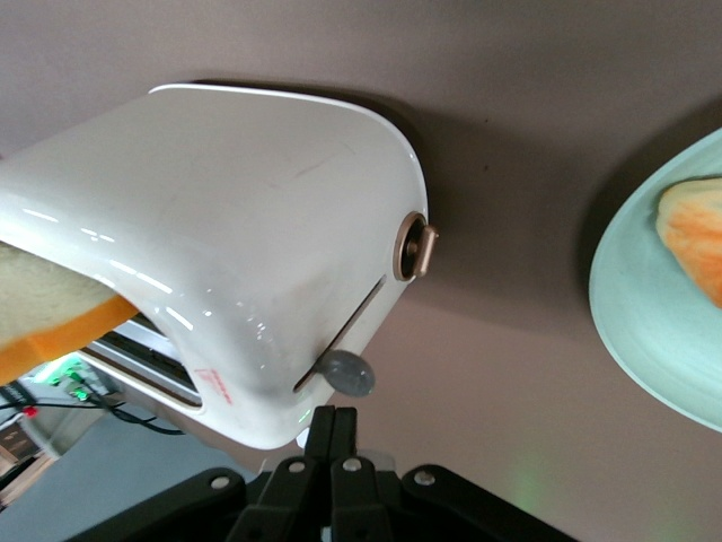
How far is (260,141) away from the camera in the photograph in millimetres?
209

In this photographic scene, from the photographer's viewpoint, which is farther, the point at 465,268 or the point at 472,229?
the point at 465,268

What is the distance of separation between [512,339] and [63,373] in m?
0.956

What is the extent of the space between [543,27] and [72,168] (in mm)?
225

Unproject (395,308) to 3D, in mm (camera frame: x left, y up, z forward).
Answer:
(-24, -30, 349)

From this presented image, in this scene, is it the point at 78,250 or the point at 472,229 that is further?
the point at 472,229

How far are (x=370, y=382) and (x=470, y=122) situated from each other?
14.5cm

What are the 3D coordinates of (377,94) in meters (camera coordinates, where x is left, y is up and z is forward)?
(-0.006, 0.100, 0.244)

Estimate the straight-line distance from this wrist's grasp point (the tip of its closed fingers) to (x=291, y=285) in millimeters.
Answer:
53

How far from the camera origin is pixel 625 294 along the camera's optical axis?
23.4cm

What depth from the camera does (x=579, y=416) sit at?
0.325m

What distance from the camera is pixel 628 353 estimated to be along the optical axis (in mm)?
244

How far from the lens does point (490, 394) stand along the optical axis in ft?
1.177

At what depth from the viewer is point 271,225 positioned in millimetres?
170

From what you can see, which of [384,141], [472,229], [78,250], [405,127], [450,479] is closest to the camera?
[450,479]

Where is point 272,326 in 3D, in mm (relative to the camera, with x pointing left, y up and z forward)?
(35, -20, 161)

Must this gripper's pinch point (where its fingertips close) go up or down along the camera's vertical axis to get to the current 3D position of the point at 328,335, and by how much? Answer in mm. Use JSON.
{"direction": "up", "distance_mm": 26}

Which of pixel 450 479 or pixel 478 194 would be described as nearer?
pixel 450 479

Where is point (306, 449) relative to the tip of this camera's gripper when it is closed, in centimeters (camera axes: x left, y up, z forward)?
(0.7, 0.4, -3.4)

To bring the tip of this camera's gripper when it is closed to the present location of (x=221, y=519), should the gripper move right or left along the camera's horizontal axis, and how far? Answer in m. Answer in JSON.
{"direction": "left", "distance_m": 0.017}

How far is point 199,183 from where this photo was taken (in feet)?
0.602

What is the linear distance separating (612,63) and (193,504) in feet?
0.720

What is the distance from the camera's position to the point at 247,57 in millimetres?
270

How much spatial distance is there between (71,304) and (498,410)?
1.041 feet

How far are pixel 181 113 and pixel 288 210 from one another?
0.122 meters

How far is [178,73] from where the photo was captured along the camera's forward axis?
0.307m

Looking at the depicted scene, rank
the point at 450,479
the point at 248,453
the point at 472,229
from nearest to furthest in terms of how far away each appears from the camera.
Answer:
the point at 450,479 → the point at 472,229 → the point at 248,453
